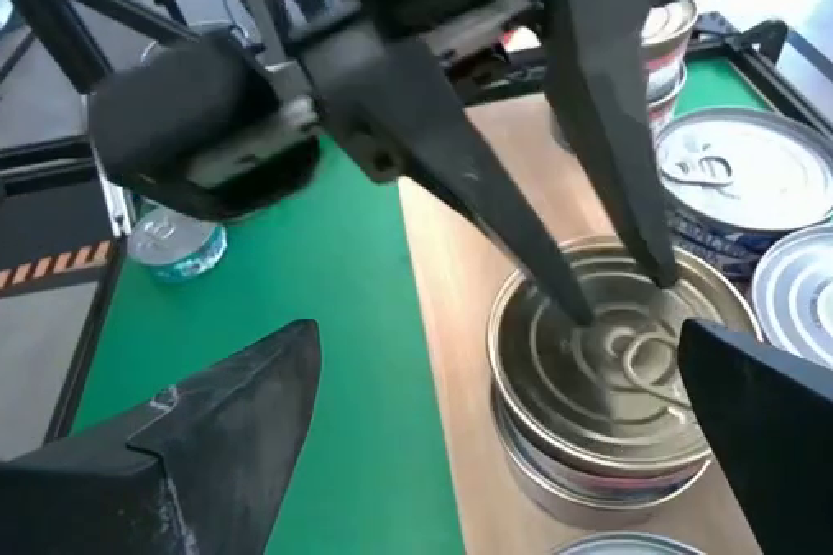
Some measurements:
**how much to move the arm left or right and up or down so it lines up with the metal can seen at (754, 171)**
I'd say 126 mm to the right and 7 mm up.

